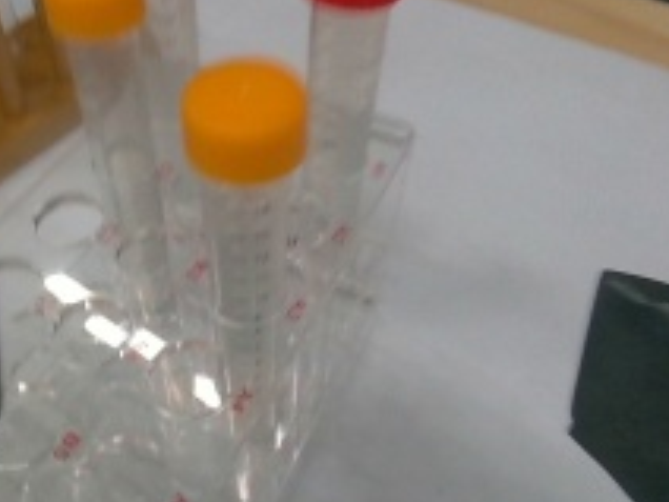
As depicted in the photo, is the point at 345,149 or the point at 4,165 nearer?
the point at 345,149

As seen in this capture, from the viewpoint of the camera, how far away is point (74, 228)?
0.157m

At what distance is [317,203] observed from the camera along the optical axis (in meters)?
0.167

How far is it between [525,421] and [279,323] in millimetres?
103

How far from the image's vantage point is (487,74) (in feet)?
1.077

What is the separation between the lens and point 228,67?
11.3cm

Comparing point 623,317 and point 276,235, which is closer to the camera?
point 623,317

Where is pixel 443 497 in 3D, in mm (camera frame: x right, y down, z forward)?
(29, 68, 195)

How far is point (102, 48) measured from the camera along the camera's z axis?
5.46 inches

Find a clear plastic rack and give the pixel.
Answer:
(181, 408)

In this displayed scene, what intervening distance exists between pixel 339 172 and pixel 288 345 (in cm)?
5.1

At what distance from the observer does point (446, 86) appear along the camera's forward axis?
321 millimetres

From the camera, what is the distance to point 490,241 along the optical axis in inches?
10.23

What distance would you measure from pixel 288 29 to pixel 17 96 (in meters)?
0.143

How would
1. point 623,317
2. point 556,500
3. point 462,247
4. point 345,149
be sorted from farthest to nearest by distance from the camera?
1. point 462,247
2. point 556,500
3. point 345,149
4. point 623,317

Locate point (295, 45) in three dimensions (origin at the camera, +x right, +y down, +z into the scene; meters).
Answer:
(-0.020, -0.100, 0.336)

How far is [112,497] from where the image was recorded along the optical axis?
0.116 meters

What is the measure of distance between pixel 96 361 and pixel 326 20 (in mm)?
84
